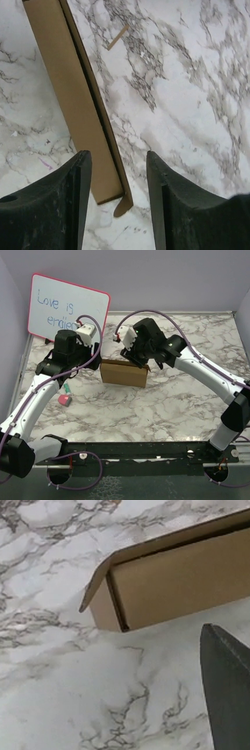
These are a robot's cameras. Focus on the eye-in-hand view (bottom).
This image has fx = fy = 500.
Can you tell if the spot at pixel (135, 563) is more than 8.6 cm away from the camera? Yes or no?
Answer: yes
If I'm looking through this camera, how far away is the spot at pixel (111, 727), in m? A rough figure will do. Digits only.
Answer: 0.35
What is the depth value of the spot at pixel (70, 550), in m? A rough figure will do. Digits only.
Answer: 0.35
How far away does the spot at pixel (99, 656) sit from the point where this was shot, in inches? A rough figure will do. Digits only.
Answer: 14
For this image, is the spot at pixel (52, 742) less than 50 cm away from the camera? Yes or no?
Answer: yes
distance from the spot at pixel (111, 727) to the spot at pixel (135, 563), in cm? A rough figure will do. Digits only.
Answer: 17
